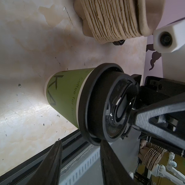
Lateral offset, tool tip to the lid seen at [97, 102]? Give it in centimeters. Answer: Something like 1.6cm to the right.
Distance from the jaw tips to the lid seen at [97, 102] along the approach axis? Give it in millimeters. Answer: Looks like 14mm.
